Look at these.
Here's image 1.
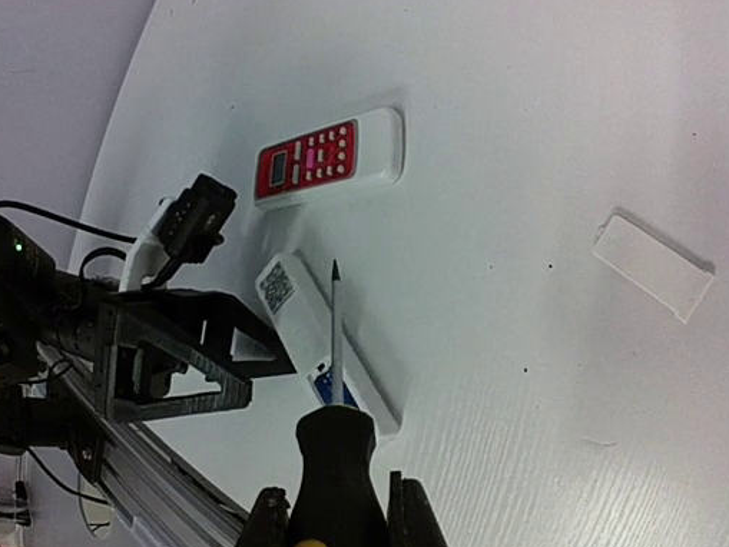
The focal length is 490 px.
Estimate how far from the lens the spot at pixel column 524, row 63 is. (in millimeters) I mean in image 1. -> 276mm
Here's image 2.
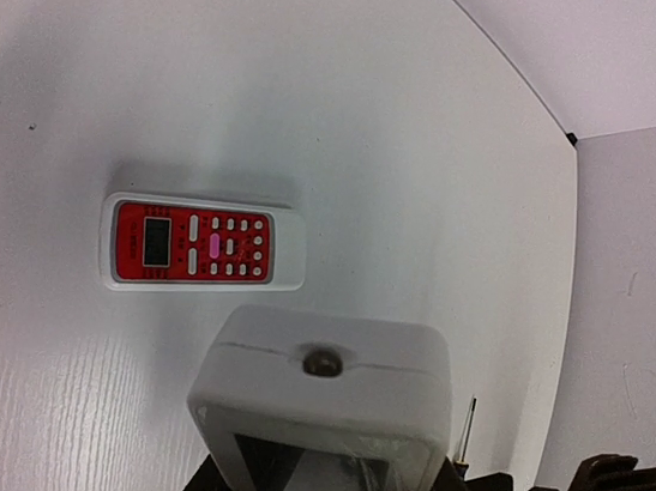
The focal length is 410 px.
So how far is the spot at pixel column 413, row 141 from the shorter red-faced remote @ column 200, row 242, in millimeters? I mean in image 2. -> 233mm
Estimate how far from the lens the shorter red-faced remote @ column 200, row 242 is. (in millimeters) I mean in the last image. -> 229mm
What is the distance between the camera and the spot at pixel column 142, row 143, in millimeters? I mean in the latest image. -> 224mm
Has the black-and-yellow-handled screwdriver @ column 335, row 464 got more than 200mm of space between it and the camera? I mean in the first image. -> no
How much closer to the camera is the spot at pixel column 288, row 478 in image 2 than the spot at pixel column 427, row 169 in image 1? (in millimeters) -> 246mm
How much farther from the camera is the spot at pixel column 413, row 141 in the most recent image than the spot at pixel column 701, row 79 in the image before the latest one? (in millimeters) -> 166mm
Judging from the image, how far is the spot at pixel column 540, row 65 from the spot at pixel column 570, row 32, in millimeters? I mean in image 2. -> 94mm
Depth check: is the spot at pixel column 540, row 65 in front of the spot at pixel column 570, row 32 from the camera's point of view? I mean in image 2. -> no
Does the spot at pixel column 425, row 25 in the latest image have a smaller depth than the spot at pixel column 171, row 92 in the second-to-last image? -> yes
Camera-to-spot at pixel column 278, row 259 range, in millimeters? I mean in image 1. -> 357mm
